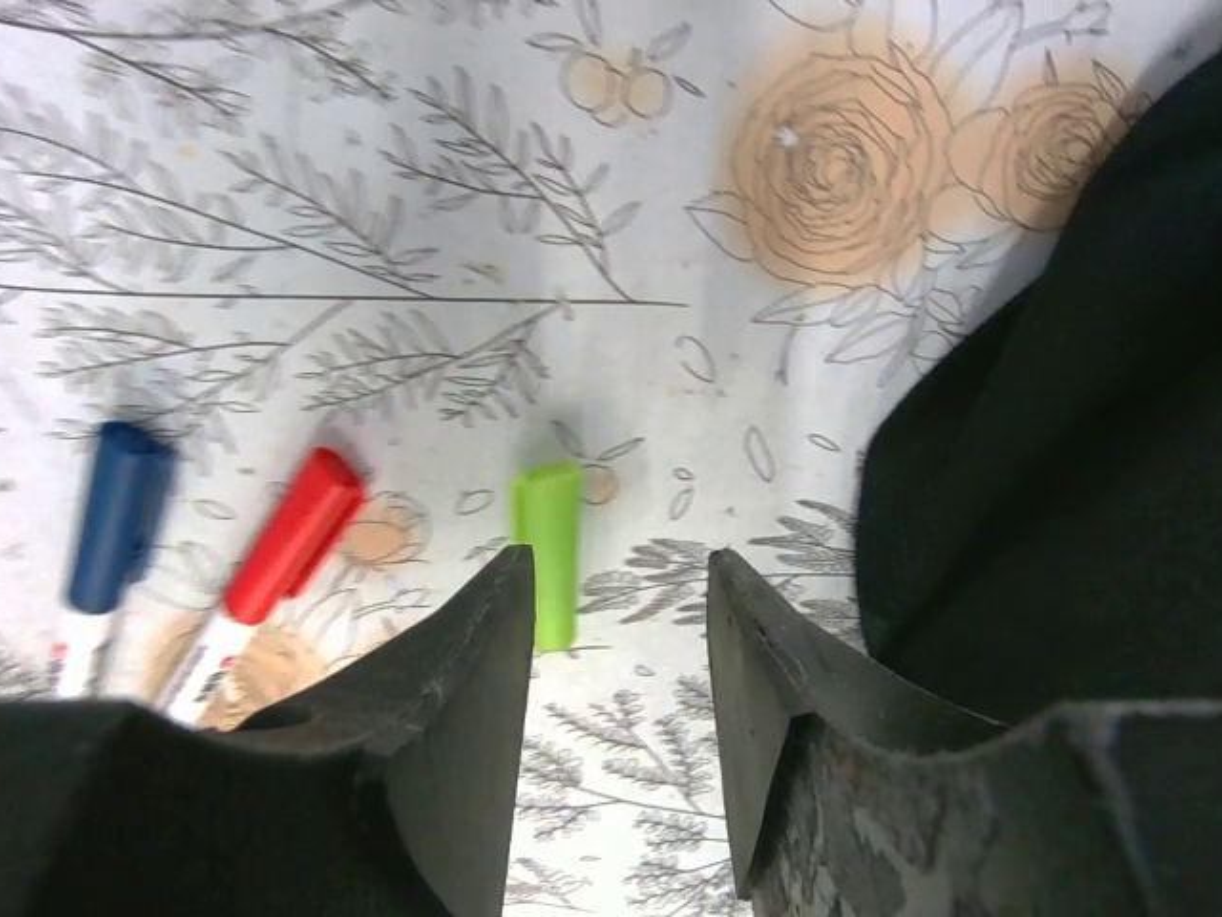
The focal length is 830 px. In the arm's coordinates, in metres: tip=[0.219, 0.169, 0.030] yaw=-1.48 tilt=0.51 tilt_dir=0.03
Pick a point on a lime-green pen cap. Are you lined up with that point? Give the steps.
Lime-green pen cap: pixel (547, 488)
Going straight down, the gripper lands at: (616, 500)
Gap right in the image ≈ -0.015 m
Gap up in the image ≈ 0.005 m
Image right, in the arm's axes = (cos(yaw), sin(yaw)) = (cos(-1.48), sin(-1.48)) = (0.091, -0.996)
Image up, in the arm's axes = (-sin(yaw), cos(yaw)) = (0.996, 0.091)
Move = gap right · image right + gap up · image up = -0.015 · (0.091, -0.996) + 0.005 · (0.996, 0.091) = (0.004, 0.015) m
Goal = tip + move = (0.219, 0.169) + (0.004, 0.015) = (0.223, 0.184) m
Length of the move = √(0.004² + 0.015²) = 0.016 m
Lined up (within 0.02 m)? 0.016 < 0.02, so yes
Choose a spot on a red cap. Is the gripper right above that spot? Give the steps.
Red cap: pixel (321, 501)
Going straight down, the gripper lands at: (616, 500)
Gap right in the image ≈ -0.058 m
Gap up in the image ≈ 0.005 m
Image right, in the arm's axes = (cos(yaw), sin(yaw)) = (cos(-1.48), sin(-1.48)) = (0.091, -0.996)
Image up, in the arm's axes = (-sin(yaw), cos(yaw)) = (0.996, 0.091)
Move = gap right · image right + gap up · image up = -0.058 · (0.091, -0.996) + 0.005 · (0.996, 0.091) = (0.000, 0.058) m
Goal = tip + move = (0.219, 0.169) + (0.000, 0.058) = (0.219, 0.227) m
Length of the move = √(0.000² + 0.058²) = 0.058 m
Lined up (within 0.02 m)? 0.058 ≥ 0.02, so no
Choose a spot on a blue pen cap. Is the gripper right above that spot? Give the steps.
Blue pen cap: pixel (130, 482)
Going straight down, the gripper lands at: (616, 500)
Gap right in the image ≈ -0.094 m
Gap up in the image ≈ 0.011 m
Image right, in the arm's axes = (cos(yaw), sin(yaw)) = (cos(-1.48), sin(-1.48)) = (0.091, -0.996)
Image up, in the arm's axes = (-sin(yaw), cos(yaw)) = (0.996, 0.091)
Move = gap right · image right + gap up · image up = -0.094 · (0.091, -0.996) + 0.011 · (0.996, 0.091) = (0.002, 0.095) m
Goal = tip + move = (0.219, 0.169) + (0.002, 0.095) = (0.221, 0.264) m
Length of the move = √(0.002² + 0.095²) = 0.095 m
Lined up (within 0.02 m)? 0.095 ≥ 0.02, so no
